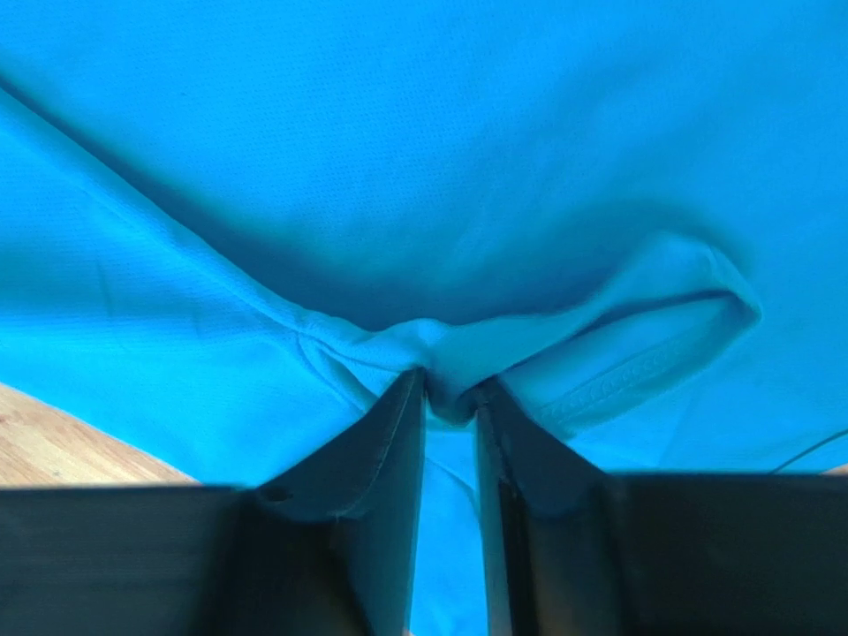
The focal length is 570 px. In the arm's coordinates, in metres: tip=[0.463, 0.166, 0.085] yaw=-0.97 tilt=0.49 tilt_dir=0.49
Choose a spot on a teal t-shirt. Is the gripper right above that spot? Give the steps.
Teal t-shirt: at (462, 172)
Spot straight below the gripper: (443, 336)
Gap right in the picture ≈ 0.008 m
Gap up in the picture ≈ 0.045 m
Picture right, in the arm's axes = (cos(yaw), sin(yaw)) = (cos(-0.97), sin(-0.97)) = (0.565, -0.825)
Picture up, in the arm's axes = (-sin(yaw), cos(yaw)) = (0.825, 0.565)
Move = gap right × picture right + gap up × picture up = 0.008 × (0.565, -0.825) + 0.045 × (0.825, 0.565) = (0.042, 0.019) m
Goal = tip + move = (0.463, 0.166) + (0.042, 0.019) = (0.505, 0.185) m
Distance to move = √(0.042² + 0.019²) = 0.046 m
Lined up (within 0.02 m)? 0.046 ≥ 0.02, so no
